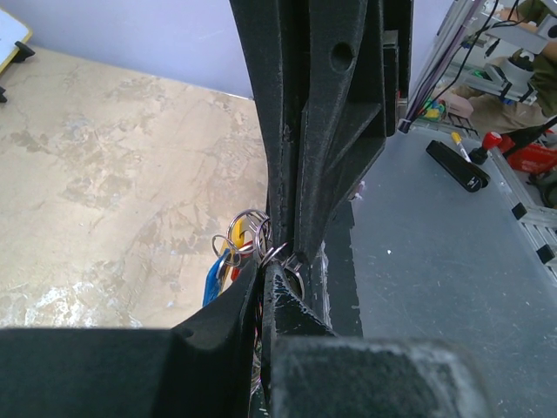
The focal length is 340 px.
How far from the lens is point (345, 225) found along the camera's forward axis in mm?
573

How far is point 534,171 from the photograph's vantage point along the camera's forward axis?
8.471 feet

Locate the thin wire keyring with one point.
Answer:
(272,255)

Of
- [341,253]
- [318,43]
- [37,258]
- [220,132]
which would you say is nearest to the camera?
[318,43]

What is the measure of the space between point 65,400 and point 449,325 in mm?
552

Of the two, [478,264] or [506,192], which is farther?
[506,192]

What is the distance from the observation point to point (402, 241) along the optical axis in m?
0.581

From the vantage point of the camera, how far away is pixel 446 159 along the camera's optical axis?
2.522 ft

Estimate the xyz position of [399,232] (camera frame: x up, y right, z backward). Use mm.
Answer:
(-37, 204, -594)

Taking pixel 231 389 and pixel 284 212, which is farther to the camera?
pixel 284 212

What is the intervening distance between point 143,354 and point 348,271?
0.499 meters

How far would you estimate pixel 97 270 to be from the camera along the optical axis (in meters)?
0.419

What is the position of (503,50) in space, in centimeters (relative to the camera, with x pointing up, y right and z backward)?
(55.0, 75.4, -114.4)

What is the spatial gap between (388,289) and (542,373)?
241mm

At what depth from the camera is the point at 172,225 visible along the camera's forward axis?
1.618 ft

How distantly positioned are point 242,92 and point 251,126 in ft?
0.544

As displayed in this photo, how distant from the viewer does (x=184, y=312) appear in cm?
41.3

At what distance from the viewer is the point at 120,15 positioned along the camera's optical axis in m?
0.707
